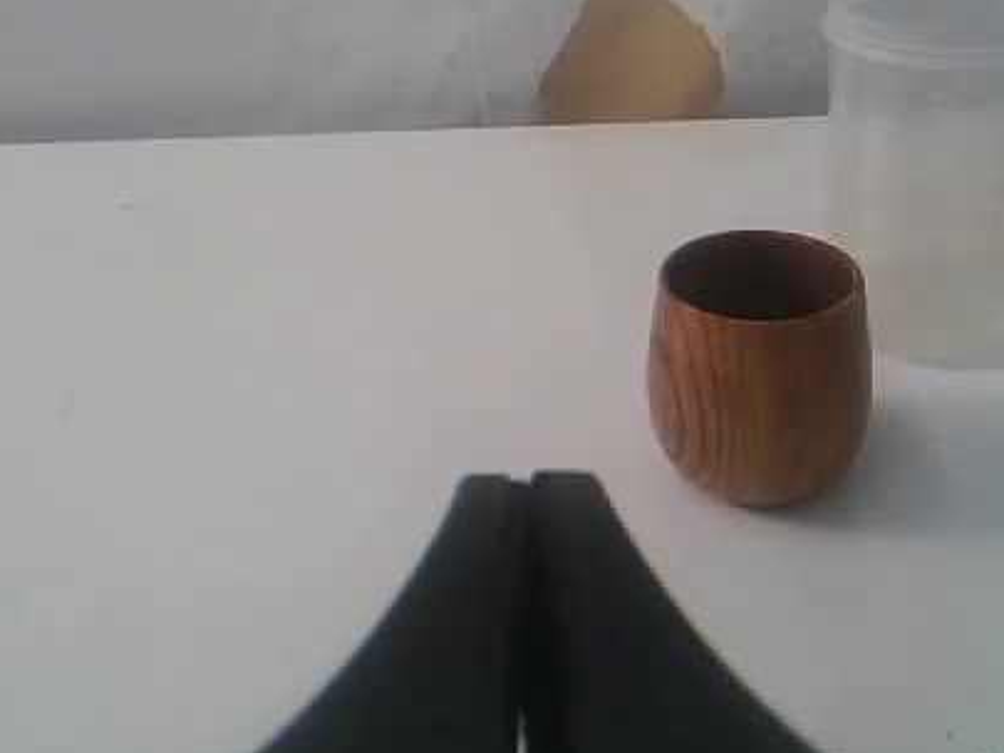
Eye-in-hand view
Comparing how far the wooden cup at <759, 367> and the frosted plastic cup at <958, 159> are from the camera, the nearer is the wooden cup.
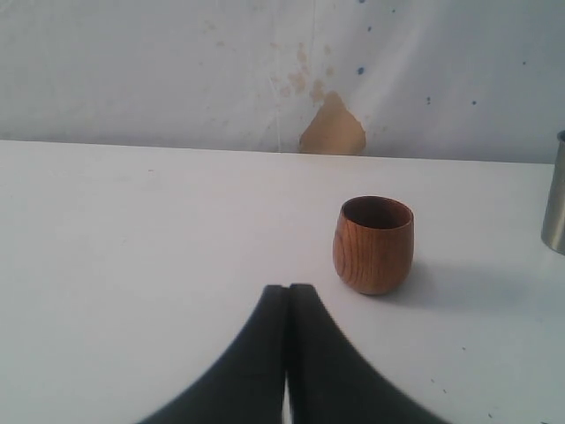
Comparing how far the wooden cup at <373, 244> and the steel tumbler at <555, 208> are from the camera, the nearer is the wooden cup.
